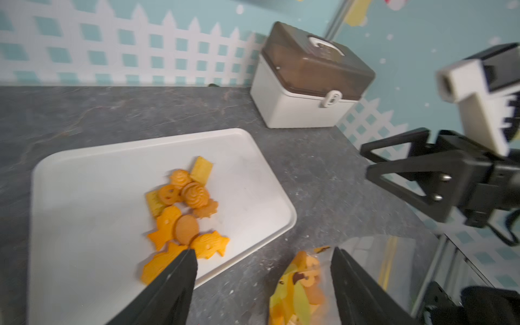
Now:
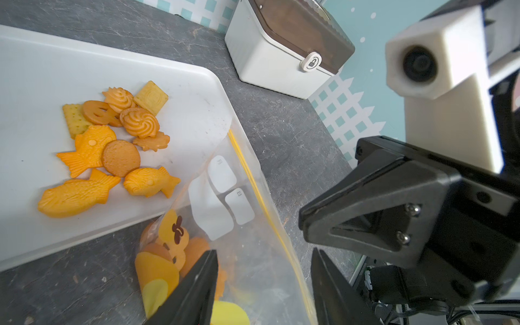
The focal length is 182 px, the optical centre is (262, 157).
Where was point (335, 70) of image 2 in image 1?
[358, 96]
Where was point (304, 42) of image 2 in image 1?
[323, 84]
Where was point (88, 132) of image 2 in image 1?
[164, 213]
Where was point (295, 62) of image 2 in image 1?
[316, 102]
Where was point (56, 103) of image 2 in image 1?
[141, 193]
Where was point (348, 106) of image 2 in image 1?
[379, 126]
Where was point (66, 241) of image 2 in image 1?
hidden
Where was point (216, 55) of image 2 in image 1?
[245, 111]
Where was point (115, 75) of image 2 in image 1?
[174, 157]
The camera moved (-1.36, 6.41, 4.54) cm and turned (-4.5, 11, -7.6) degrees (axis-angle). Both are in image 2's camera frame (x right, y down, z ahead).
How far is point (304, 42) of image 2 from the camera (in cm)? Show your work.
In image 1: (323, 84)
Lens distortion: small, but non-square pixels can throw off triangulation
Depth by eye ≈ 44.5 cm
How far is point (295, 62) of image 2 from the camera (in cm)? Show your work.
In image 1: (316, 102)
Lens distortion: small, but non-square pixels can throw off triangulation
Depth by eye ≈ 48.6 cm
